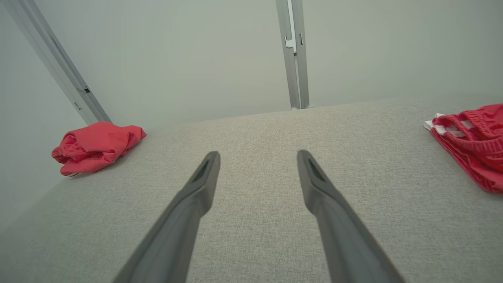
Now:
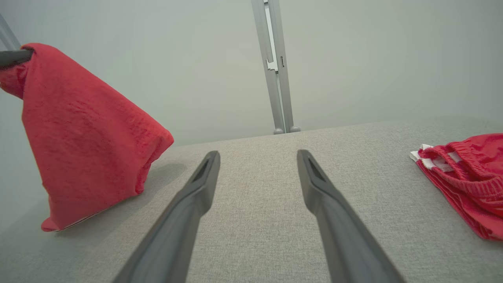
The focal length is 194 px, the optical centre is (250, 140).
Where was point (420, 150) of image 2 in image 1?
[434, 118]
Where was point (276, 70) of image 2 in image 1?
[294, 49]
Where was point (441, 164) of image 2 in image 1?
[453, 131]
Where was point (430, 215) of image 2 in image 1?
[439, 173]
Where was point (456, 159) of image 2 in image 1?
[468, 126]
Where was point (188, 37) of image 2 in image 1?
[208, 15]
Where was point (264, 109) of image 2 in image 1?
[280, 87]
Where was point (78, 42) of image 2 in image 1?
[102, 21]
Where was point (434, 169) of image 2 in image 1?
[445, 135]
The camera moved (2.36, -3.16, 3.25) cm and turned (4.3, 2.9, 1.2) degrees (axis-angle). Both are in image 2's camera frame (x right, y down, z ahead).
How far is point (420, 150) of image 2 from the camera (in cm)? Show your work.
Same point in image 1: (434, 118)
Lens distortion: too large to triangulate
Estimated depth: about 28.3 cm
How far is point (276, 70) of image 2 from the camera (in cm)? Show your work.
Same point in image 1: (294, 49)
Lens distortion: small
Without the rotation = (294, 49) rotated by (-4.3, -2.9, -1.2) degrees = (281, 66)
Parallax in x = 281 - 276 = 5 px, too small to triangulate
Estimated depth: about 67.1 cm
